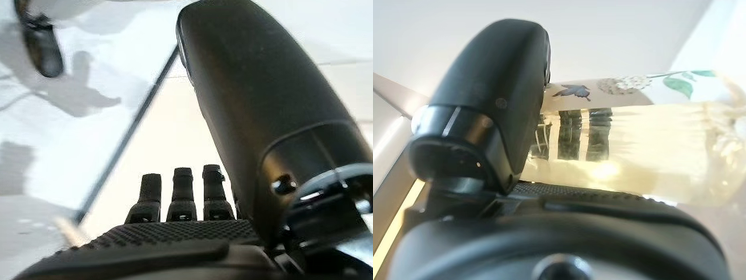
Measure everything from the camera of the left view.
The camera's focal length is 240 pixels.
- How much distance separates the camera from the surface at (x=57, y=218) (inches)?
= 34
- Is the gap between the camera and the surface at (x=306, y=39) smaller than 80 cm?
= yes
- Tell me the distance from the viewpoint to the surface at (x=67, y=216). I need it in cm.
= 88
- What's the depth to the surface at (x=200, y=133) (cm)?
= 57
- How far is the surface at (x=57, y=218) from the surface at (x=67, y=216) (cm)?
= 3
